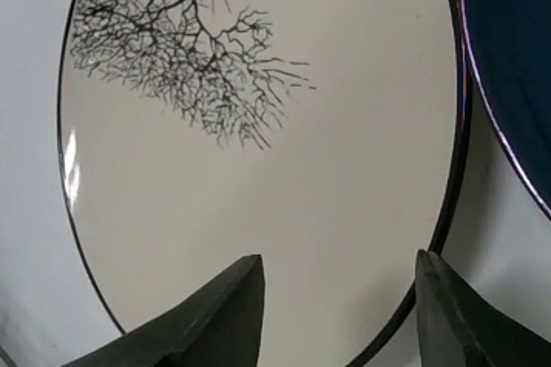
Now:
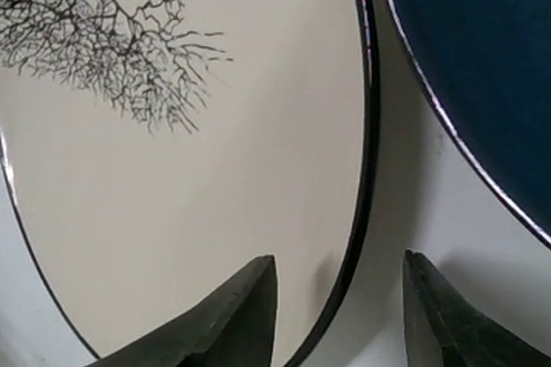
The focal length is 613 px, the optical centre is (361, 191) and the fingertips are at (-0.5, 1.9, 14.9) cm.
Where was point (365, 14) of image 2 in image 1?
[463, 72]
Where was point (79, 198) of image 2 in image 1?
[132, 196]
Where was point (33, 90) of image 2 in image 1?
[101, 92]
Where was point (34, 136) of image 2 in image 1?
[95, 135]
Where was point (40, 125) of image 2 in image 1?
[103, 125]
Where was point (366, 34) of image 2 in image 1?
[463, 89]
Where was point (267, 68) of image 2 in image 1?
[348, 99]
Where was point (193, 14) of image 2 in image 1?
[280, 43]
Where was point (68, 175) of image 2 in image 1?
[124, 174]
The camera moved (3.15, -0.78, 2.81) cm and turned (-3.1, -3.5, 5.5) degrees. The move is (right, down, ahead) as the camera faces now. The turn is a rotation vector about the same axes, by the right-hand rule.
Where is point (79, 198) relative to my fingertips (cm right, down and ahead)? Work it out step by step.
Match in image 1: (132, 196)
Lens distortion: small
Corrected for the turn = (132, 196) rotated by (3.1, 3.5, -5.5) degrees = (174, 183)
Shift in x = 174 − 79 = 95 px
Pixels from centre = 174 − 361 = -187 px
Depth = (focal length × move right − pixels from centre × move ahead) / shift = (613 × 3.15 − (-187) × 2.81) / 95 = (1930.95 − (-525.47)) / 95 = 2456.42 / 95 = 25.9 cm
Right of the camera = (x − centre x) × depth / focal length = (79 − 361) × 25.9 / 613 = -11.9 cm
Down from the camera = (y − centre y) × depth / focal length = (198 − 191) × 25.9 / 613 = 0.3 cm
From the fingertips = (right, down, depth) − fingertips = (-11.9, 0.3, 25.9) − (-0.5, 1.9, 14.9) = (-11.4, -1.6, 11.0) cm
Between the fingers? no
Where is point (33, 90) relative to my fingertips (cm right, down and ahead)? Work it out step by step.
Match in image 1: (101, 92)
Lens distortion: small
Corrected for the turn = (101, 92) rotated by (3.1, 3.5, -5.5) degrees = (132, 84)
Shift in x = 132 − 33 = 99 px
Pixels from centre = 132 − 361 = -229 px
Depth = (focal length × move right − pixels from centre × move ahead) / shift = (613 × 3.15 − (-229) × 2.81) / 99 = (1930.95 − (-643.49)) / 99 = 2574.44 / 99 = 26.0 cm
Right of the camera ≈ -14.1 cm
Down from the camera ≈ -4.3 cm
From the fingertips = (right, down, depth) − fingertips = (-14.1, -4.3, 26.0) − (-0.5, 1.9, 14.9) = (-13.6, -6.2, 11.1) cm
Between the fingers? no
